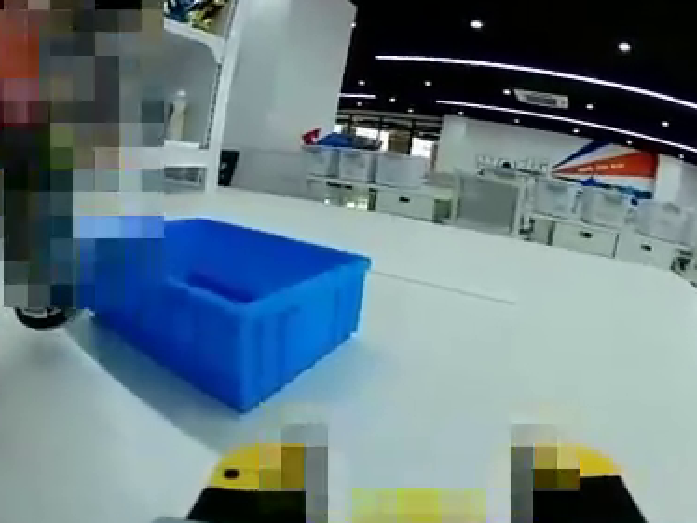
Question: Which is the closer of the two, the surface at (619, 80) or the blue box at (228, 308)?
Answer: blue box at (228, 308)

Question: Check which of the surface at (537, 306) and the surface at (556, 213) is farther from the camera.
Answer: surface at (556, 213)

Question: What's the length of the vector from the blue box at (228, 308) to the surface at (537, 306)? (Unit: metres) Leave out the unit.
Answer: 0.42

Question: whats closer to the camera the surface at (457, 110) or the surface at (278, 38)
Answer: surface at (278, 38)

